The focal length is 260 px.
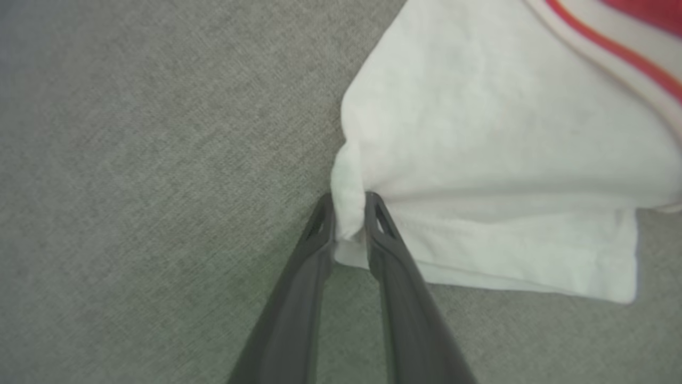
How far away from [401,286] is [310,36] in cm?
9.2

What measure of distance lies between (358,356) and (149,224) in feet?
0.32

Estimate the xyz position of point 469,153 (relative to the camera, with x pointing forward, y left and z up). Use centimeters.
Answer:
(9.5, -4.8, 1.1)

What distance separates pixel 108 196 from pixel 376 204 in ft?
0.35

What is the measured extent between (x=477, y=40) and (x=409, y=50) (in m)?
0.03

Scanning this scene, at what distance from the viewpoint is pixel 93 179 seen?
0.10 m

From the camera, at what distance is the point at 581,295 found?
0.334ft

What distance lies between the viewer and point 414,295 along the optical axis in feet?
0.20

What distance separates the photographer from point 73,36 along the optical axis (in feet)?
0.33

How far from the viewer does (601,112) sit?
94 mm

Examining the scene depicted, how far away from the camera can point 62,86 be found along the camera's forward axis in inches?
3.99

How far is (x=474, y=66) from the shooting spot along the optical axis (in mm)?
96

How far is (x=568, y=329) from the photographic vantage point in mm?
104

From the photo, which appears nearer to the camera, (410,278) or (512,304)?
(410,278)

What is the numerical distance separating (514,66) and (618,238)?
0.262 ft

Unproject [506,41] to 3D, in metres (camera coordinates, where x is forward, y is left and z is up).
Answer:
(0.096, -0.064, 0.054)

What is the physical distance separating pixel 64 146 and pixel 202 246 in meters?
0.07

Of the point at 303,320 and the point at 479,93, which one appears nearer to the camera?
the point at 303,320

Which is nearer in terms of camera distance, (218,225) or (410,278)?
(410,278)

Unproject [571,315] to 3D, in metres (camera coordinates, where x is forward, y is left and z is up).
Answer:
(0.104, -0.097, -0.055)

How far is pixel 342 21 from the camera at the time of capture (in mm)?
97
